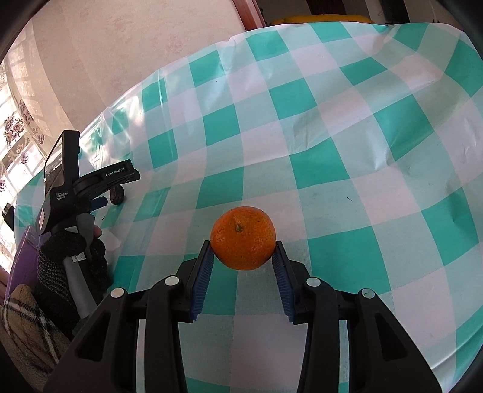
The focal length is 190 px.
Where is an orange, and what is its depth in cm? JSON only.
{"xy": [242, 238], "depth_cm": 10.4}
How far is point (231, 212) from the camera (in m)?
0.12
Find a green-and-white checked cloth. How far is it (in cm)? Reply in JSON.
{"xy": [349, 131], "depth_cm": 16.7}
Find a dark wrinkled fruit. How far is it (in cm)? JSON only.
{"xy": [116, 194], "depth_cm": 28.5}
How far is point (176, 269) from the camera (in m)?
0.16
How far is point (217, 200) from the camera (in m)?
0.21
